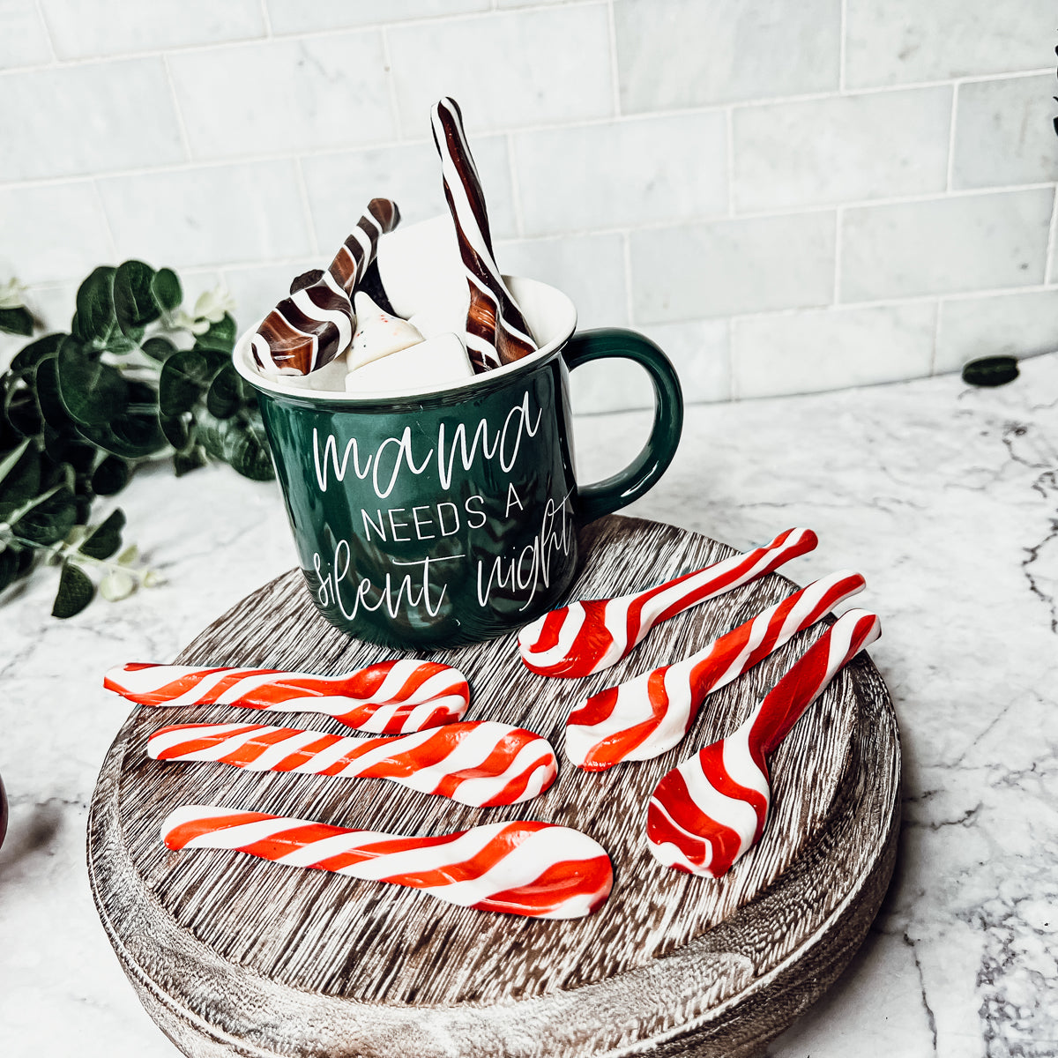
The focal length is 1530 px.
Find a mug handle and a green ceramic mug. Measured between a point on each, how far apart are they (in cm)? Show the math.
Mug handle: at (659, 430), depth ≈ 45.3 cm
Green ceramic mug: at (453, 483), depth ≈ 39.9 cm
Gap across the image ≈ 6.1 cm
Depth gap = 45.3 − 39.9 = 5.4 cm
Distance = √(gap across the image² + depth gap²) = √(6.1² + 5.4²) = 8.1 cm
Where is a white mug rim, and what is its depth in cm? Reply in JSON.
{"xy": [361, 398], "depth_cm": 38.4}
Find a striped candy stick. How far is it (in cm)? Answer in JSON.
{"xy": [422, 862], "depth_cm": 35.3}
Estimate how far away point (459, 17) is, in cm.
56.4
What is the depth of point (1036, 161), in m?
0.59
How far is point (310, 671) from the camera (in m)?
0.42
